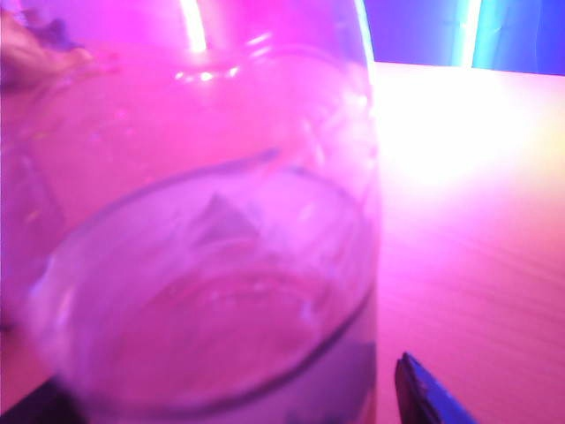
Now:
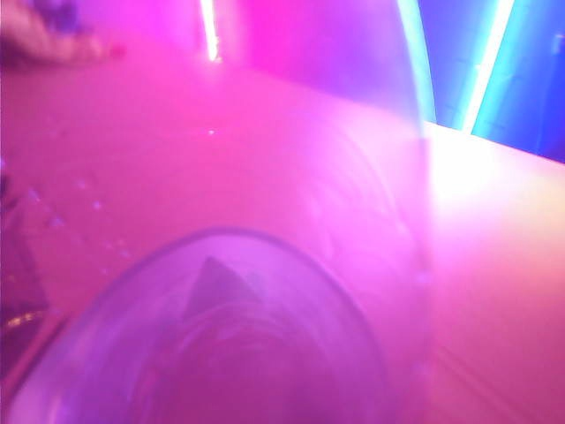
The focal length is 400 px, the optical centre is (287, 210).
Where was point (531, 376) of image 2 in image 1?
[528, 237]
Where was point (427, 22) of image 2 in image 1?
out of view
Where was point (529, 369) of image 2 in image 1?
[525, 233]
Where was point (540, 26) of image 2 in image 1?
out of view
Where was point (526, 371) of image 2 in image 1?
[522, 234]
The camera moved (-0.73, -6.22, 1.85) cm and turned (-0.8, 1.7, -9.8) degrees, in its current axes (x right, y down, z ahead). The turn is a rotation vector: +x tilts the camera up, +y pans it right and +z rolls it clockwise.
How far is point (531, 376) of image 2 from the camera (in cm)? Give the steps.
In image 1: (528, 237)
Lens distortion: small
With the camera's turn undone = (528, 237) rotated by (0.8, -1.7, 9.8) degrees = (504, 270)
Disparity in y = 270 − 376 = -106 px
Pixels from centre = 270 − 210 = 60 px
Depth = (focal length × move down − pixels from centre × move ahead) ÷ disparity = (400 × (-6.22) − 60 × 1.85) ÷ (-106) = (-2488 − 111) ÷ (-106) = -2599 ÷ (-106) = 24.5 cm
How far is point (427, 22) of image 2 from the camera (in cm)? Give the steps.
In image 1: out of view, so can't triangulate
Depth ≈ 155.0 cm
